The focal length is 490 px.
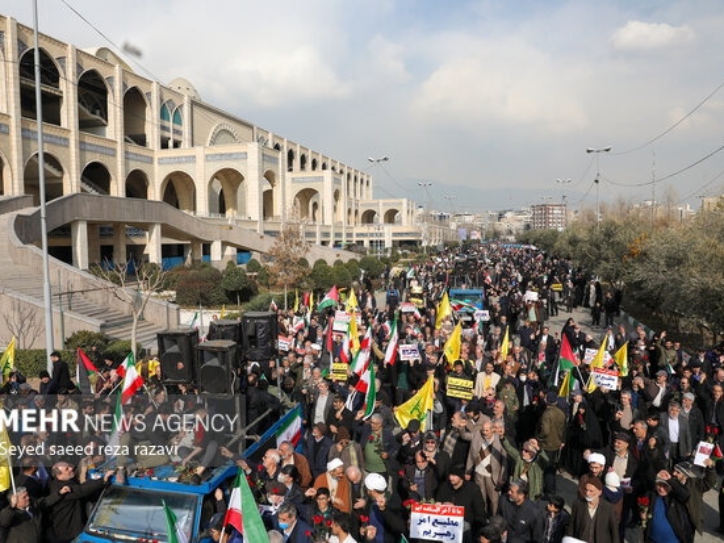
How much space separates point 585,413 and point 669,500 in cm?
229

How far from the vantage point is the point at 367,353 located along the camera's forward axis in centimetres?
974

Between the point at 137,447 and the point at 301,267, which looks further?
the point at 301,267

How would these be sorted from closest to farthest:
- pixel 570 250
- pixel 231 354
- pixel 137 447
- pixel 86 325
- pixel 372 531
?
1. pixel 372 531
2. pixel 137 447
3. pixel 231 354
4. pixel 86 325
5. pixel 570 250

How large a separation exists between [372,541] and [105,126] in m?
44.5

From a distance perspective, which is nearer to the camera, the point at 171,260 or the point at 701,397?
the point at 701,397

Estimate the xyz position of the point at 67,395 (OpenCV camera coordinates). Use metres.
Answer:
(-5.07, 2.12, 8.41)

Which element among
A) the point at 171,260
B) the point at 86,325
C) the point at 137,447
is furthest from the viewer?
the point at 171,260

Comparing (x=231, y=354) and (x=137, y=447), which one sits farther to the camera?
(x=231, y=354)

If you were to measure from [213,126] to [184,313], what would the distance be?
3368 centimetres

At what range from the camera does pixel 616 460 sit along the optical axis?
5766 mm

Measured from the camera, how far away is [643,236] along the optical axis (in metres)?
24.1

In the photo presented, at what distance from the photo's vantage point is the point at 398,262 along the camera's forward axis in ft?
186

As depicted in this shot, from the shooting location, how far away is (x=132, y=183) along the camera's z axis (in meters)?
45.3

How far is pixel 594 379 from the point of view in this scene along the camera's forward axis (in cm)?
829

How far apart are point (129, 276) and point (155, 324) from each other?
12.7m

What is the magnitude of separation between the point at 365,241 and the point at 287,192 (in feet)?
48.0

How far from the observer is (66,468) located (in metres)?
5.13

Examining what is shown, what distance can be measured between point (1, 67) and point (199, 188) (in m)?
16.4

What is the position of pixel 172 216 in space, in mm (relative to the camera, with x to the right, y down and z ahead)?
(-11932, -3480, 30810)

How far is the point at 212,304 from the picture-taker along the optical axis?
83.0 feet

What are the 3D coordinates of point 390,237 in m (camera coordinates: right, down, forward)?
(4.41, -5.22, 74.76)

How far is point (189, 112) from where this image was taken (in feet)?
156
